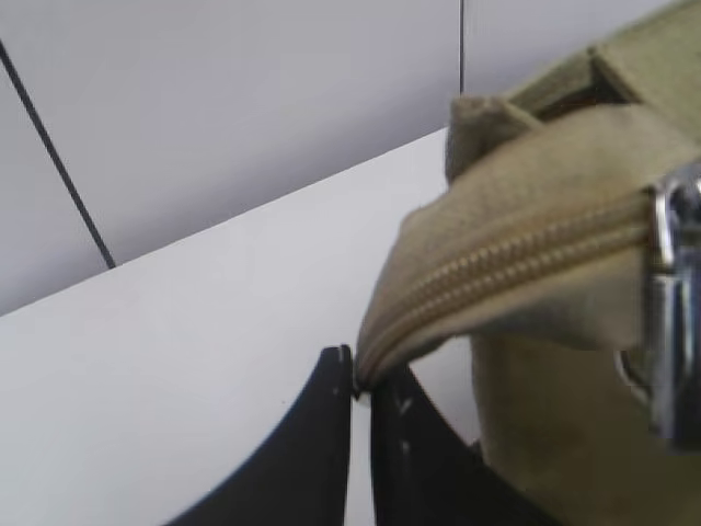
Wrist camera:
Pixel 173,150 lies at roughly 43.6 cm from the camera.
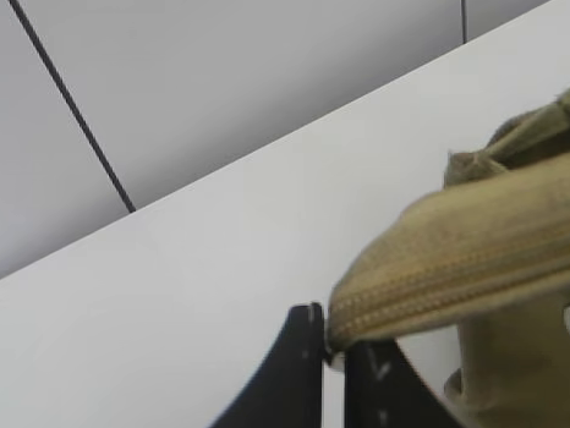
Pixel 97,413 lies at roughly 36.6 cm from the camera.
